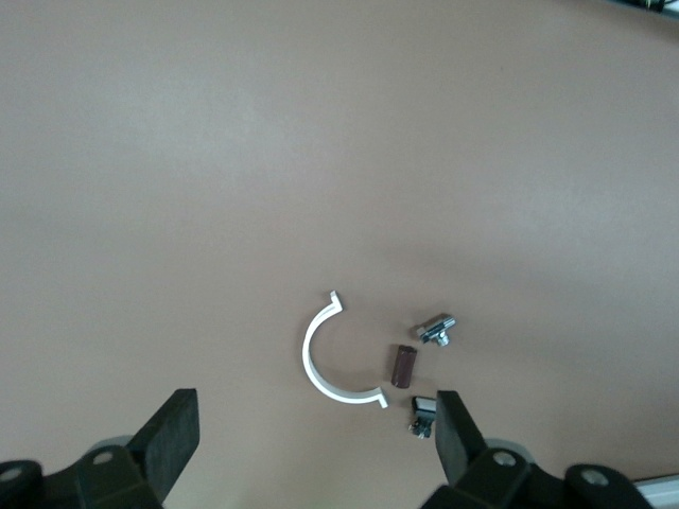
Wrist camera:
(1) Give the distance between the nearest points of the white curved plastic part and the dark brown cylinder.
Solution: ~0.7 in
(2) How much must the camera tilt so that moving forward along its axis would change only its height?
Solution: ~9 deg
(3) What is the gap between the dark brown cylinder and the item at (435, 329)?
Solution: ~0.7 in
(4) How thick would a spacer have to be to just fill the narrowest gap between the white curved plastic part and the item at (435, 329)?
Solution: ~3.6 in
